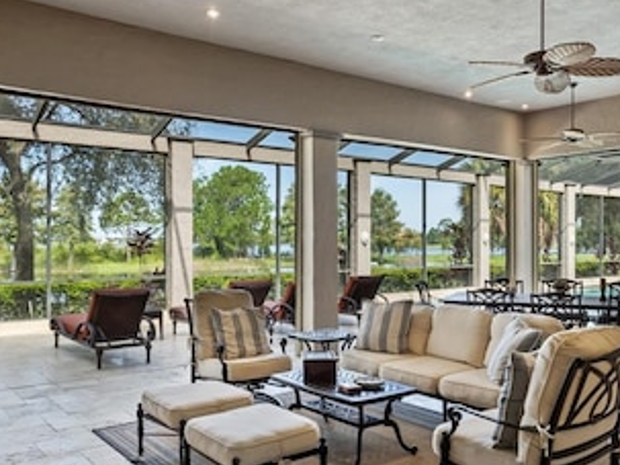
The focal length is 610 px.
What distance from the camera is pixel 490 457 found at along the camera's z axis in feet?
10.2

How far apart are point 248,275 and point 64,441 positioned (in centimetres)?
729

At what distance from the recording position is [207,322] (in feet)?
18.3

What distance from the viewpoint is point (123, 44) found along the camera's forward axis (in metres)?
6.57

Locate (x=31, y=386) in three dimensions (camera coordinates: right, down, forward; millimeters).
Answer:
(-2933, 1629, 6512)

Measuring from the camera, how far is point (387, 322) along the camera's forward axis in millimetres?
5608

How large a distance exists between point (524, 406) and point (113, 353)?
6669 mm

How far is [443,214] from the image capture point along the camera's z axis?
1433cm

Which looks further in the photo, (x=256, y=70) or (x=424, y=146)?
(x=424, y=146)

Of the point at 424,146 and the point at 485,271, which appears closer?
the point at 424,146

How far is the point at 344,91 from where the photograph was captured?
8.44 metres

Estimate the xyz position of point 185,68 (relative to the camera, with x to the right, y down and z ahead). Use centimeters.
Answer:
(-140, -185, 698)

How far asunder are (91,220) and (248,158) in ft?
10.1

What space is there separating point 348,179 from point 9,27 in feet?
25.9

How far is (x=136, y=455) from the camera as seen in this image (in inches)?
171

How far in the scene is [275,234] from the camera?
39.3ft

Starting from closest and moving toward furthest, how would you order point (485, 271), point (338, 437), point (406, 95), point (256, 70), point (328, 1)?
point (338, 437) < point (328, 1) < point (256, 70) < point (406, 95) < point (485, 271)

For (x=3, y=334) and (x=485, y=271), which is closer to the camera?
(x=3, y=334)

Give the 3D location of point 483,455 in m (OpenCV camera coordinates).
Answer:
(0.93, 1.19, 3.16)

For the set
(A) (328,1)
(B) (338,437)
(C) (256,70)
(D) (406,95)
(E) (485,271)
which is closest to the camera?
(B) (338,437)

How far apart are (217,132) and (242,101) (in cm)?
381

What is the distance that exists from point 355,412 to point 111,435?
2013 mm

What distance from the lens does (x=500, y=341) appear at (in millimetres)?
4698
